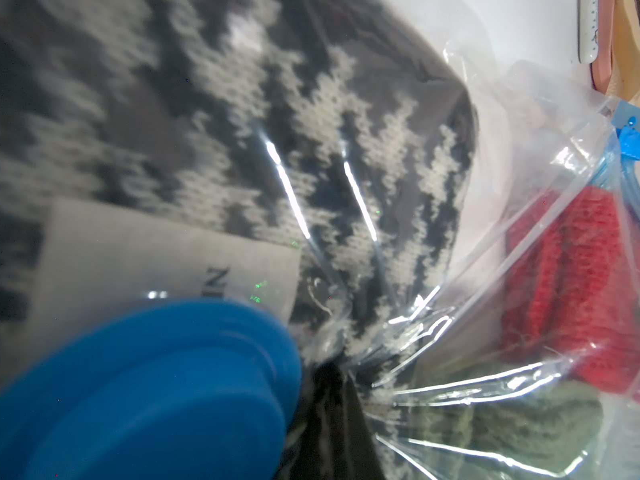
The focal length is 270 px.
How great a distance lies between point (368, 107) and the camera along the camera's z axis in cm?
6.4

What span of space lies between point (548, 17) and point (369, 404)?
0.929ft

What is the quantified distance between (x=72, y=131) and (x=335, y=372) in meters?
0.089

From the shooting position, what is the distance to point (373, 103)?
0.064m

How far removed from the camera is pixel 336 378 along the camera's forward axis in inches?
3.53

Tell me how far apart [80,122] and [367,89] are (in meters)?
0.058

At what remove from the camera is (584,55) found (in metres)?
0.225

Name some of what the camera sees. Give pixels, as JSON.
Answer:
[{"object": "valve cap", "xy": [137, 395]}, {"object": "scarf", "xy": [323, 137]}]

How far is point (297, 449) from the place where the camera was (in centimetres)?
8.0

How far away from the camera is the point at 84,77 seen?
0.162 ft

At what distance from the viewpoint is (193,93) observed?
0.052 m

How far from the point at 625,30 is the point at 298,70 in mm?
356

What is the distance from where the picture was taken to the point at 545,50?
7.59 inches

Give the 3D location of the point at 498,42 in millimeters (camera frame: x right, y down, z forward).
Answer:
(109, -113, 157)

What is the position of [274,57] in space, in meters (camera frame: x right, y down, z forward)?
(-0.009, -0.035, 0.055)
